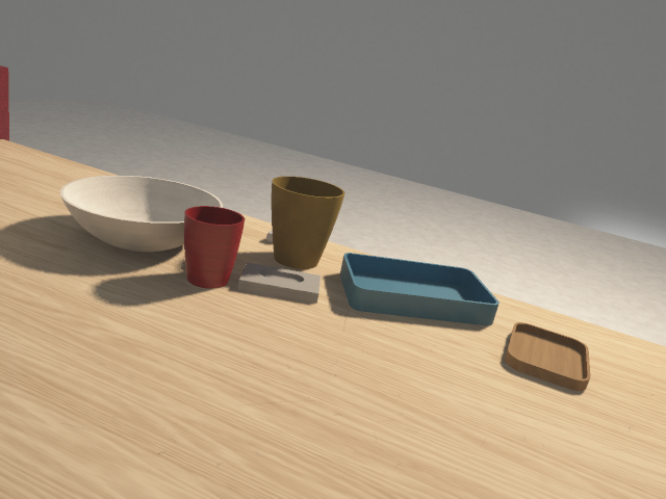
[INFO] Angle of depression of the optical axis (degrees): 20 degrees
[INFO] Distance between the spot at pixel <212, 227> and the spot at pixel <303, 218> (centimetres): 12 centimetres
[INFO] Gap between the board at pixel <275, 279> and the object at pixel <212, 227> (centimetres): 1 centimetre
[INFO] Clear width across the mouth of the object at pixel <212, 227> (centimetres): 5 centimetres
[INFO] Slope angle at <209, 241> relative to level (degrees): 85 degrees
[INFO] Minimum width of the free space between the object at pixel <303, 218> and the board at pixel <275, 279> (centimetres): 3 centimetres
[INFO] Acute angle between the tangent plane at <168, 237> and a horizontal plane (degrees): 55 degrees
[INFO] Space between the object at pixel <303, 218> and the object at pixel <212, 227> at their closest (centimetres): 6 centimetres
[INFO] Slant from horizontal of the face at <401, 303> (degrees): 90 degrees
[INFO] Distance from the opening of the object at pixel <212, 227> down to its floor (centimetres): 7 centimetres
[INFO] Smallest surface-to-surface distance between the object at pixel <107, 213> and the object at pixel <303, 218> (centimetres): 6 centimetres
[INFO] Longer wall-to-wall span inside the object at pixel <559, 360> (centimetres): 9 centimetres
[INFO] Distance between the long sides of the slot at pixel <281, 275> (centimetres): 2 centimetres
